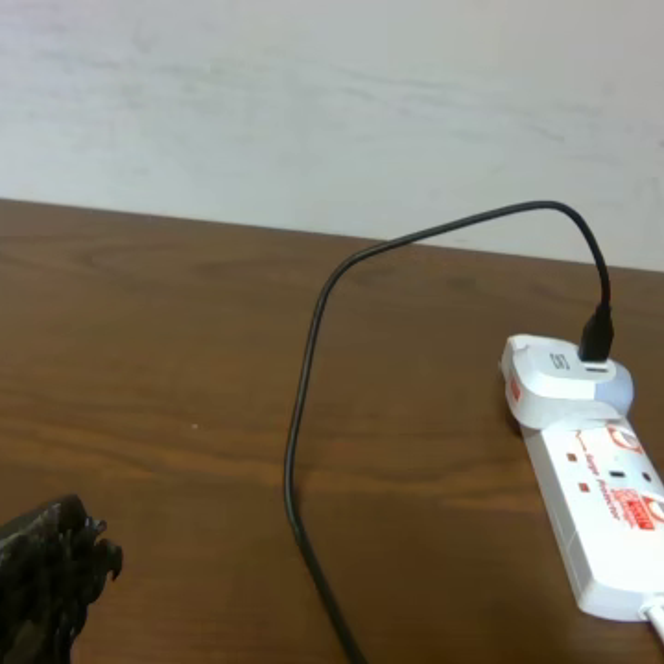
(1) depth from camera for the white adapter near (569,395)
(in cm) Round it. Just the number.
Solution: 34
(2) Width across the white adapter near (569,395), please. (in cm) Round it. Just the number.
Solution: 6
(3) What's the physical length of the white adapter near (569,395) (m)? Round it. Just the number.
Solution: 0.16
